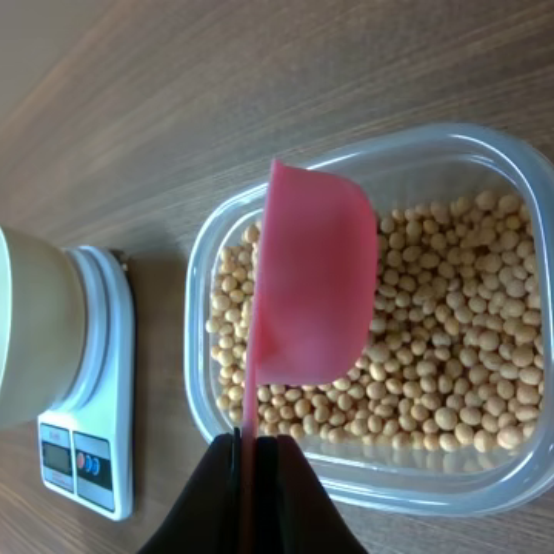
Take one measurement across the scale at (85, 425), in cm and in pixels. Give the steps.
Actual size ≈ 21.5 cm
Edges: (85, 246), (85, 505)
Size in pixels = 505 - 246 = 259 px
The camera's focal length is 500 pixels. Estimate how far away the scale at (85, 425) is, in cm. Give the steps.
Depth = focal length · actual size / size in pixels = 500 · 21.5 / 259 = 41.5 cm
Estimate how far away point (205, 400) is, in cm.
22.2
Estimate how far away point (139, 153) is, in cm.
43.6
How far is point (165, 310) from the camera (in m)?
0.379
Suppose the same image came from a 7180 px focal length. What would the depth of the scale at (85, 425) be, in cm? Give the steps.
Depth = focal length · actual size / size in pixels = 7180 · 21.5 / 259 = 596.0 cm
